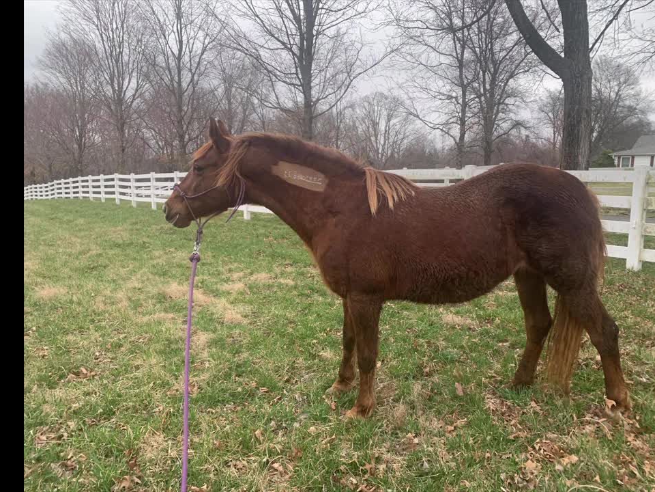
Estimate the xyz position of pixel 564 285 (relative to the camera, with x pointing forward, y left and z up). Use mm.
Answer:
(2494, -1766, -297)

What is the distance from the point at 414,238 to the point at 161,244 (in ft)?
26.6

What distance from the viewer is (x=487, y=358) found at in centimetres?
347

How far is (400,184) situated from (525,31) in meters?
6.87

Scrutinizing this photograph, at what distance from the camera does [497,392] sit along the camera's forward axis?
291 centimetres

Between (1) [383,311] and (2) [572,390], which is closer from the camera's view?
(2) [572,390]

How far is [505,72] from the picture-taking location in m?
13.1

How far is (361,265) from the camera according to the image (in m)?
2.52

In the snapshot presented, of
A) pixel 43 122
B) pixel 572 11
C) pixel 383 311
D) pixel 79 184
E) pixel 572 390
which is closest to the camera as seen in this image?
pixel 572 390

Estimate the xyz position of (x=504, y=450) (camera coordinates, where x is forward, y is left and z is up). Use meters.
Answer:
(2.24, -1.17, -1.35)

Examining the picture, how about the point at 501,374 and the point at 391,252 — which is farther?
the point at 501,374

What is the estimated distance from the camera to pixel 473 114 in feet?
46.6

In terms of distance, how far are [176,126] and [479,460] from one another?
72.7ft

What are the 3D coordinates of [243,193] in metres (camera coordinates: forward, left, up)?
(2.82, 0.65, 0.42)

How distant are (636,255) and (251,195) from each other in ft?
21.1

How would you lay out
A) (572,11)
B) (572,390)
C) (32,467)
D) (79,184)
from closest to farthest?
(32,467) < (572,390) < (572,11) < (79,184)

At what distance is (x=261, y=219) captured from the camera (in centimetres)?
1250

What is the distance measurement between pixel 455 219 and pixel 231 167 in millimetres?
1715

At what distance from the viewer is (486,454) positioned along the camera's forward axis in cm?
220

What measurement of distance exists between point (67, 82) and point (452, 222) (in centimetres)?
3336

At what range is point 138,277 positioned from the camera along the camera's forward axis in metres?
6.47

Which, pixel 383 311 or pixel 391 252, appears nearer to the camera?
pixel 391 252

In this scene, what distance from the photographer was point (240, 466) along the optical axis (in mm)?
2274
